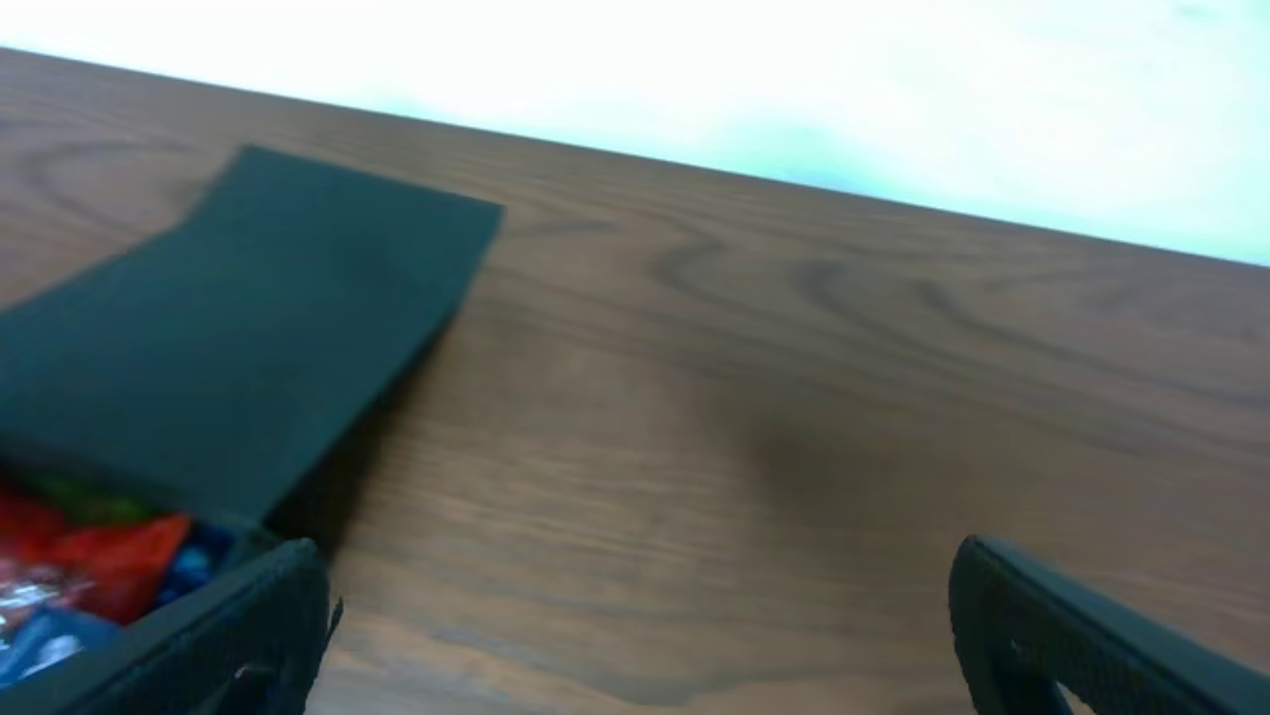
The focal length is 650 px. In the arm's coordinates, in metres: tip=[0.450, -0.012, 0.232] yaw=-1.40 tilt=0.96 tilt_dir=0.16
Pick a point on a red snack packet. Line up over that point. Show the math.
Red snack packet: pixel (122, 555)
Going straight down, the gripper lands at: (621, 687)
Gap right in the picture ≈ -0.218 m
Gap up in the picture ≈ 0.044 m
Picture right, in the arm's axes = (cos(yaw), sin(yaw)) = (cos(-1.40), sin(-1.40)) = (0.170, -0.985)
Picture up, in the arm's axes = (-sin(yaw), cos(yaw)) = (0.985, 0.170)
Move = gap right × picture right + gap up × picture up = -0.218 × (0.170, -0.985) + 0.044 × (0.985, 0.170) = (0.006, 0.222) m
New position = tip + move = (0.450, -0.012) + (0.006, 0.222) = (0.456, 0.210) m
Length of the move = √(0.006² + 0.222²) = 0.222 m
Lined up before the move (within 0.02 m)? 0.222 ≥ 0.02, so no
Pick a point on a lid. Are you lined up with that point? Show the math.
Lid: pixel (195, 364)
Going straight down, the gripper lands at: (621, 687)
Gap right in the picture ≈ -0.222 m
Gap up in the picture ≈ 0.141 m
Picture right, in the arm's axes = (cos(yaw), sin(yaw)) = (cos(-1.40), sin(-1.40)) = (0.170, -0.985)
Picture up, in the arm's axes = (-sin(yaw), cos(yaw)) = (0.985, 0.170)
Move = gap right × picture right + gap up × picture up = -0.222 × (0.170, -0.985) + 0.141 × (0.985, 0.170) = (0.101, 0.243) m
New position = tip + move = (0.450, -0.012) + (0.101, 0.243) = (0.551, 0.231) m
Length of the move = √(0.101² + 0.243²) = 0.263 m
Lined up (within 0.02 m)? 0.263 ≥ 0.02, so no
